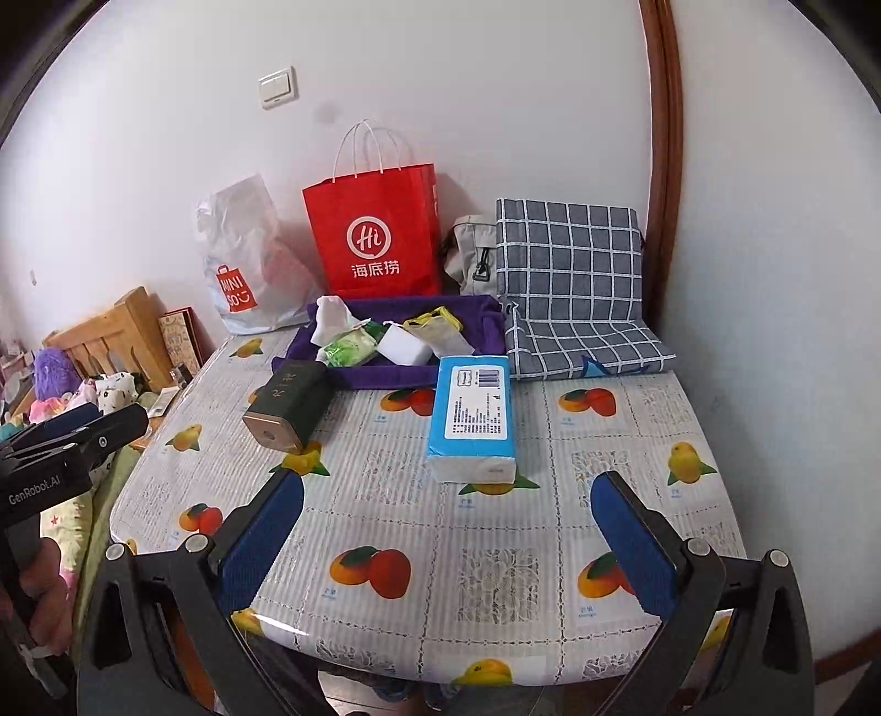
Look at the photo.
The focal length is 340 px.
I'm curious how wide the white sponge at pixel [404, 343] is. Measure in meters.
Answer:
~0.050m
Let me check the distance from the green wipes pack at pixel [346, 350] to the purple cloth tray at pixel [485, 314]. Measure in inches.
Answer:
~9.2in
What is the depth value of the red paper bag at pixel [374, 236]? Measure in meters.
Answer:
~0.578m
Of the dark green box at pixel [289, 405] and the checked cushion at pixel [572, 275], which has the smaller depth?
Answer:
the dark green box
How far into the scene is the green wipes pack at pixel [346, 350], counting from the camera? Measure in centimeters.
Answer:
~50.9cm
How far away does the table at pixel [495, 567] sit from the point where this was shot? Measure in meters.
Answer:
~0.287m
